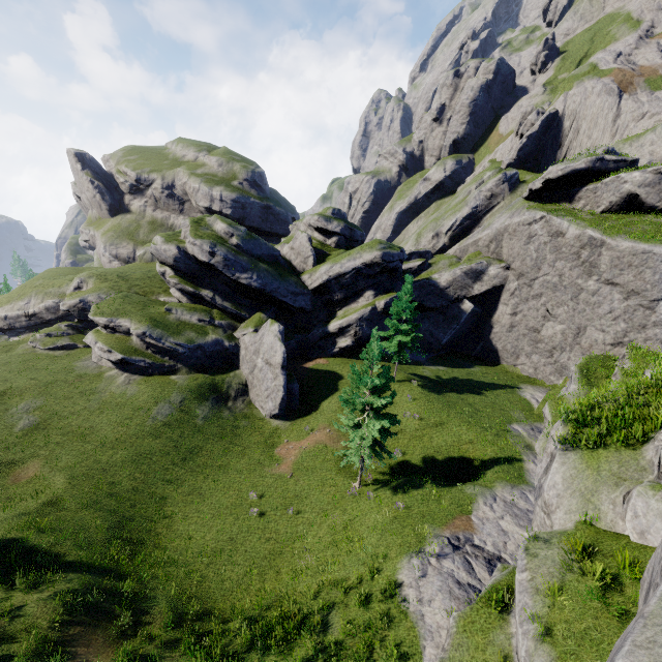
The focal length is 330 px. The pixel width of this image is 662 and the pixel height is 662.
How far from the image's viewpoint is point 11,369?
102ft

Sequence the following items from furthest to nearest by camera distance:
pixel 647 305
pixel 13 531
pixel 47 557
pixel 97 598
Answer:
pixel 647 305
pixel 13 531
pixel 47 557
pixel 97 598

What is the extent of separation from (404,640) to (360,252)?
31694 millimetres

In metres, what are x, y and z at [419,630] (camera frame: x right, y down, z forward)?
(3.04, 10.30, 11.39)

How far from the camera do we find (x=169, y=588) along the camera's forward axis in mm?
16531

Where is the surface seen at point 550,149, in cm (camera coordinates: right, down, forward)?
(3613, -2984, 5441)

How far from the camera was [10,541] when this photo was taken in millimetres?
16688

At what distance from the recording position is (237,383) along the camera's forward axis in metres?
34.0

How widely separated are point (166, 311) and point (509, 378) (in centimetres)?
3841

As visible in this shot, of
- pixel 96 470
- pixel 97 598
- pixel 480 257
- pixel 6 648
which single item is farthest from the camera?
pixel 480 257

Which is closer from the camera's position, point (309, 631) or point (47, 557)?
point (309, 631)

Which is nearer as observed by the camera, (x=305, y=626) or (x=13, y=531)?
(x=305, y=626)

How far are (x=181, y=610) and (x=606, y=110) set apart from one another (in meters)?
74.9

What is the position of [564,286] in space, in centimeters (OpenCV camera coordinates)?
(2343, -452, 3325)

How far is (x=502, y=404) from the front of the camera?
30.7 metres

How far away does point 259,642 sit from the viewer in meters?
12.7

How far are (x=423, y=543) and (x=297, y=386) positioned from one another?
18906 millimetres

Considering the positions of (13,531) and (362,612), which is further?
(13,531)

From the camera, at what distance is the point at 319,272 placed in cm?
3784

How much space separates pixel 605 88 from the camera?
50.2 metres

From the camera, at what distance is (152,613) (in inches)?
587

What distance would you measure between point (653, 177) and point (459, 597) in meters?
40.4

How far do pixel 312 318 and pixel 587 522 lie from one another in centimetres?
3215
